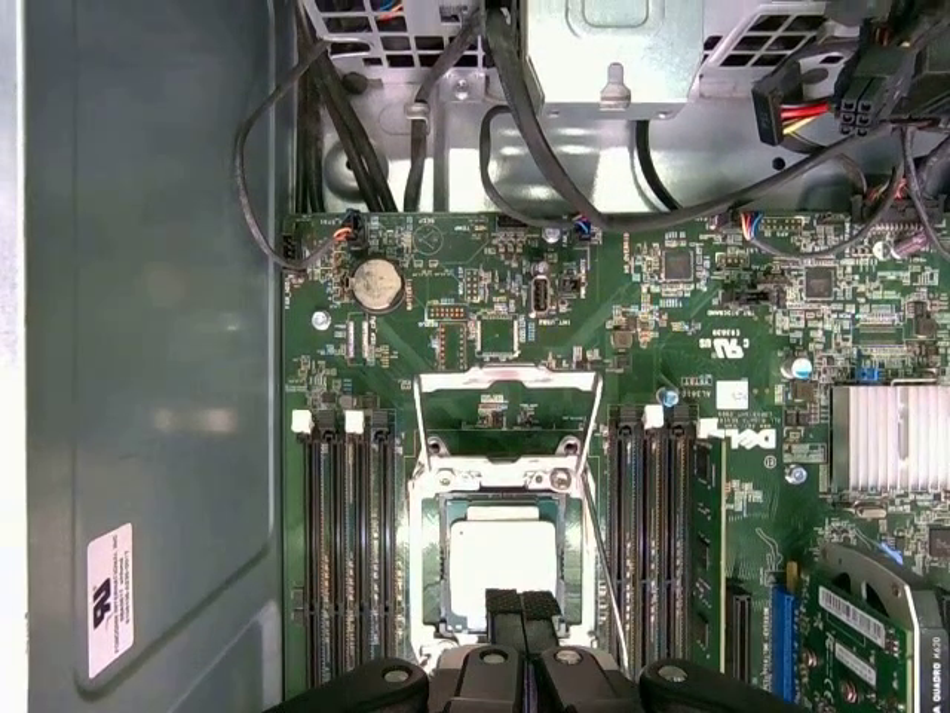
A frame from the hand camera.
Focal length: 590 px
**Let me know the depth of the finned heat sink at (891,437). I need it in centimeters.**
23 cm

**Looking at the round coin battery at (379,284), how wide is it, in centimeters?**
2 cm

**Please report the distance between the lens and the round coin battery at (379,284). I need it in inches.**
9 in

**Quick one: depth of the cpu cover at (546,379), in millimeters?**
238 mm

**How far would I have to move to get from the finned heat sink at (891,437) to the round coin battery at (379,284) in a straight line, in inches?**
8 in

